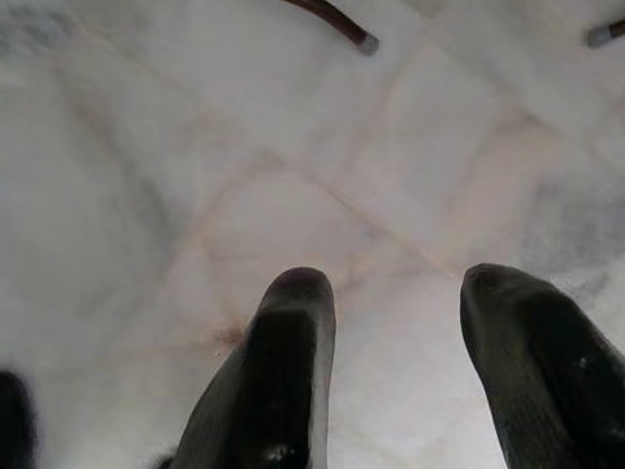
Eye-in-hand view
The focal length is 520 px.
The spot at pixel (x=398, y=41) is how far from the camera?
76.5cm
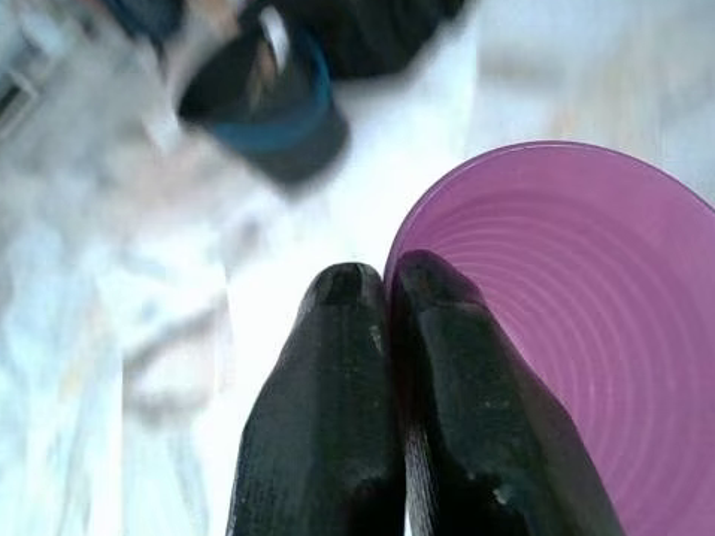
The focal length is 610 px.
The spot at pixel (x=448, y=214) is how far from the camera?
11.7cm
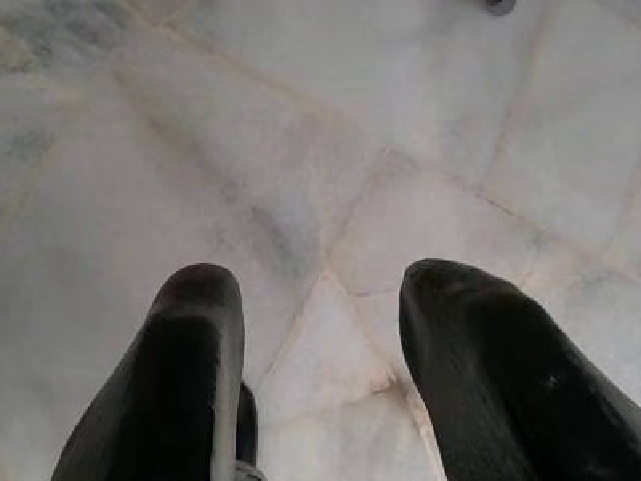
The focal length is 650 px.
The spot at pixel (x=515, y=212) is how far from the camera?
71.4cm
